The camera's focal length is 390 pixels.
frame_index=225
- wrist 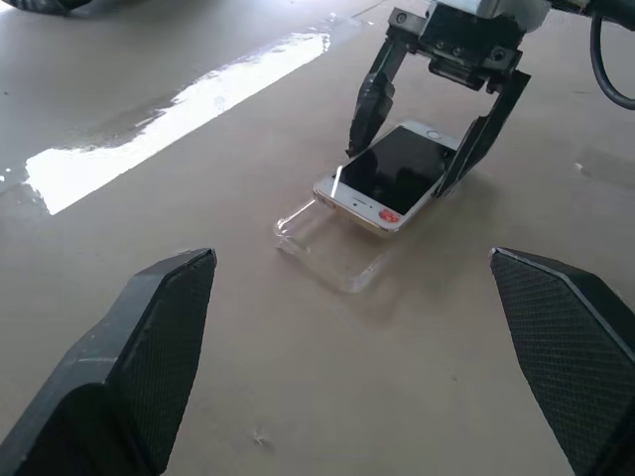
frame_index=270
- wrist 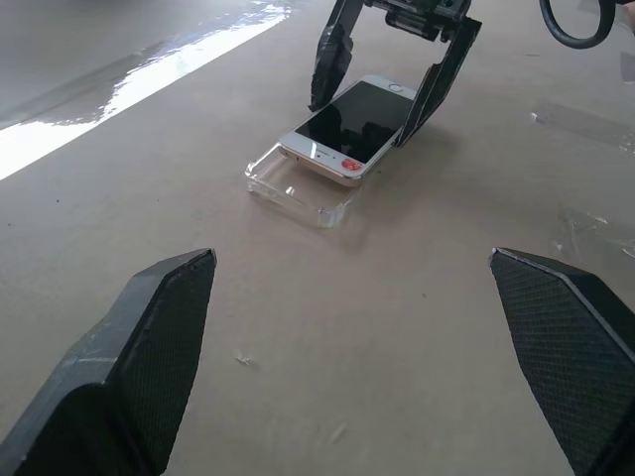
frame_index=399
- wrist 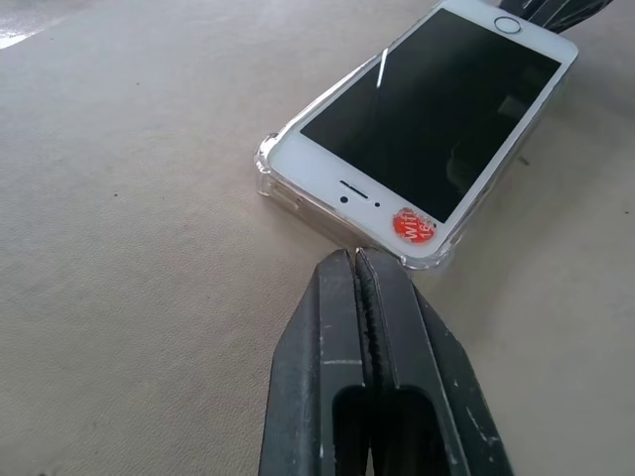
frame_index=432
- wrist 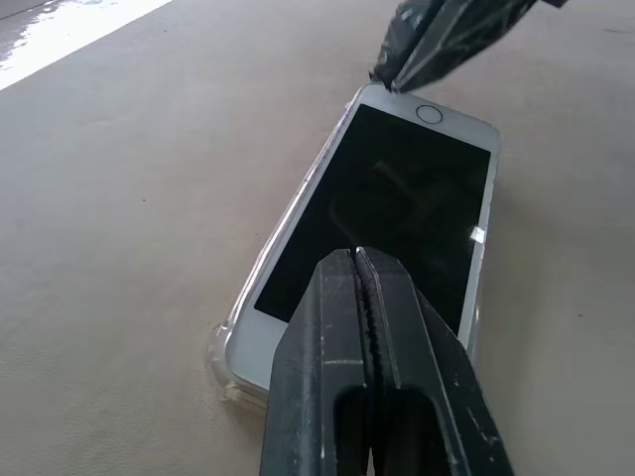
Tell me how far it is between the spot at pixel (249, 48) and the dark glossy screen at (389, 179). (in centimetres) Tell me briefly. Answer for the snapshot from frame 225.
My estimate is 25cm.
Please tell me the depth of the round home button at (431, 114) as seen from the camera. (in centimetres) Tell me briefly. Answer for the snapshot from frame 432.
The depth is 16cm.
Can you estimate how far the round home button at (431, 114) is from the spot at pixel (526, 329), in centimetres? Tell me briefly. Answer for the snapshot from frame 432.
9cm or so.
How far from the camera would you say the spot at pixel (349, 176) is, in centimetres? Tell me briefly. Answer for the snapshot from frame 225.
I'd say 24cm.
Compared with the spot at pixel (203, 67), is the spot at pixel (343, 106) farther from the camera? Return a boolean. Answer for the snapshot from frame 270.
false
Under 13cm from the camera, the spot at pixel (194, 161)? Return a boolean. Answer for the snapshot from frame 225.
false
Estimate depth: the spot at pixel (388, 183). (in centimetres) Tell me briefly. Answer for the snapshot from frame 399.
Around 11cm.
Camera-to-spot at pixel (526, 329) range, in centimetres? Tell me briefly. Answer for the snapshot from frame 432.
Its depth is about 12cm.
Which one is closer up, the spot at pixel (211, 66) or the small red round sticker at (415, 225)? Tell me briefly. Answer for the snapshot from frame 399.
The small red round sticker at (415, 225) is closer.
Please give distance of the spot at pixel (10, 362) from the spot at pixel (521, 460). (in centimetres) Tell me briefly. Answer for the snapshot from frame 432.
roughly 13cm
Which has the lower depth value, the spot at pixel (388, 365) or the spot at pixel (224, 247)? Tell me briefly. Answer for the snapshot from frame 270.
I'd say the spot at pixel (388, 365).
